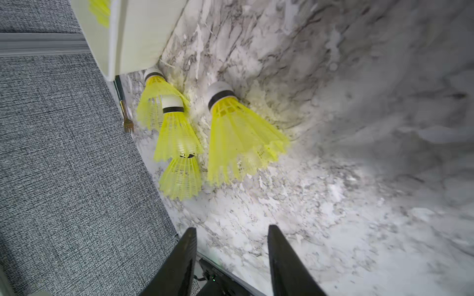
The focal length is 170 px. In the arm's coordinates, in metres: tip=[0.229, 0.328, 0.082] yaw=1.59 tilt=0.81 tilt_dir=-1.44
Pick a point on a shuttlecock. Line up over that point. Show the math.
Shuttlecock: at (180, 182)
Where the gripper would land: (294, 177)
Gap right in the image ≈ -0.126 m
Gap up in the image ≈ -0.063 m
Image right, in the arm's axes = (cos(yaw), sin(yaw)) = (cos(1.59), sin(1.59)) = (-0.019, 1.000)
Image up, in the arm's axes = (-sin(yaw), cos(yaw)) = (-1.000, -0.019)
Move = gap right × image right + gap up × image up = -0.126 × (-0.019, 1.000) + (-0.063) × (-1.000, -0.019) = (0.065, -0.125) m
Goal = tip + move = (0.229, 0.328) + (0.065, -0.125) = (0.294, 0.203) m
Distance to move = √(0.065² + (-0.125)²) = 0.141 m
Lined up to begin with (within 0.02 m)? 0.141 ≥ 0.02, so no
